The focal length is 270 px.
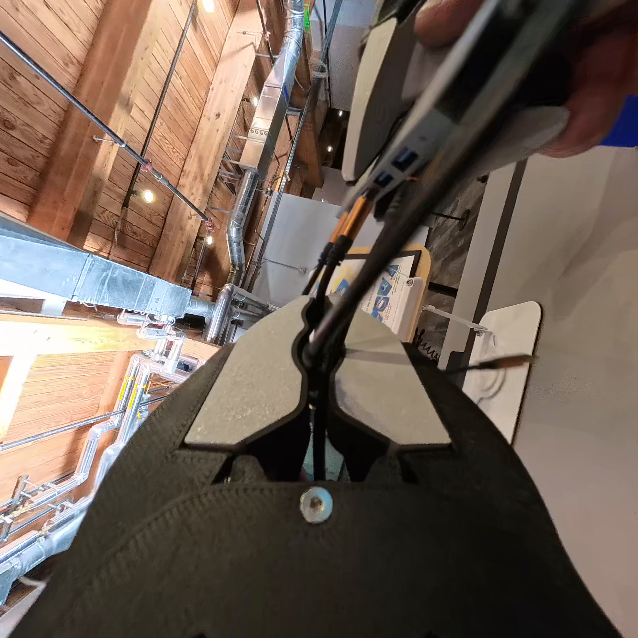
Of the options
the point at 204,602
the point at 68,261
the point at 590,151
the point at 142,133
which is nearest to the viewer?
the point at 204,602

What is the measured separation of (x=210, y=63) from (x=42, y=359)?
12.392 feet

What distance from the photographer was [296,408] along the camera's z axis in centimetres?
7.1

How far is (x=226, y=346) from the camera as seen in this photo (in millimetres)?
93

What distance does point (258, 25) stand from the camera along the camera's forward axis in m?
3.380

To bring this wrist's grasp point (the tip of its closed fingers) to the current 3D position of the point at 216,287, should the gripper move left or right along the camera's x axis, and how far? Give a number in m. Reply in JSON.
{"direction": "left", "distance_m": 1.670}

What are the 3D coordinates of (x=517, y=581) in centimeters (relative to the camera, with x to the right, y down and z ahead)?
(3.0, 4.0, 4.1)

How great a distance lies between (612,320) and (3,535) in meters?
4.184

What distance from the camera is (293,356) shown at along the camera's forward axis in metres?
0.089

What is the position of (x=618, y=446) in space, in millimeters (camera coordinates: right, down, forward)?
(254, 108, 227)

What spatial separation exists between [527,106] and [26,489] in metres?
4.151

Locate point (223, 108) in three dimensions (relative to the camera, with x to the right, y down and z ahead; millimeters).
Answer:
(-1186, -2619, 3336)

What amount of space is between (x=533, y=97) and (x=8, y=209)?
302.3 cm

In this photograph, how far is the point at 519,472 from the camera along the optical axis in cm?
5.8

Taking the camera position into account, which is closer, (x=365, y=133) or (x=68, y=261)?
(x=365, y=133)

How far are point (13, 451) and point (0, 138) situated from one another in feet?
8.250

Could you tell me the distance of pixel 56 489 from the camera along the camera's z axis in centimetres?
242.7

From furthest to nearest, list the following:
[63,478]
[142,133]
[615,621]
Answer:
[63,478]
[142,133]
[615,621]

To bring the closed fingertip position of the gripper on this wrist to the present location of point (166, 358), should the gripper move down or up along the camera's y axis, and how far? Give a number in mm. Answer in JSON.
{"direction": "down", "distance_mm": 427}

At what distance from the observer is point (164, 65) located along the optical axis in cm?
271.3

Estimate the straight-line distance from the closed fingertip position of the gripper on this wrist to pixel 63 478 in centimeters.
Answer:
436.8

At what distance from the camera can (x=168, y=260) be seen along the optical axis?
323.4 centimetres

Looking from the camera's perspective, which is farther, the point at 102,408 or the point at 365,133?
the point at 102,408

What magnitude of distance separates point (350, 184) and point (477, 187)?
374.4 centimetres

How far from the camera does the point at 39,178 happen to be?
2.024 m

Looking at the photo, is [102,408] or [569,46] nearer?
[569,46]

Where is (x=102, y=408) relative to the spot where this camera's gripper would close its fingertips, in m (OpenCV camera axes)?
(-2.558, 1.070, 3.025)
